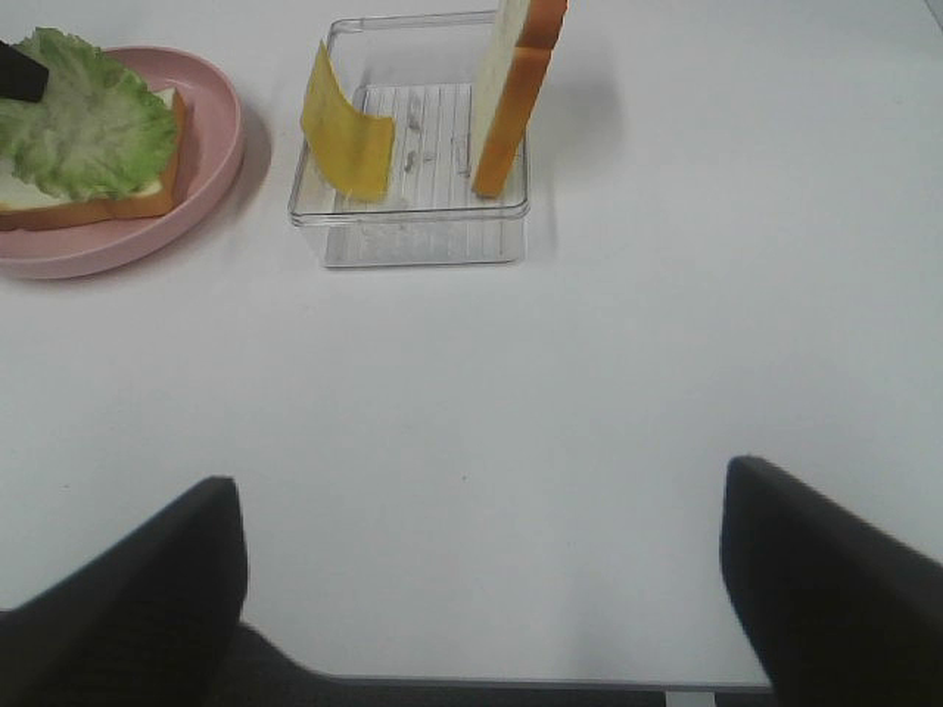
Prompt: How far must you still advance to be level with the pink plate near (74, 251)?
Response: 35.3 centimetres.

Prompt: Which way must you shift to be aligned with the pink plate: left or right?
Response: Left.

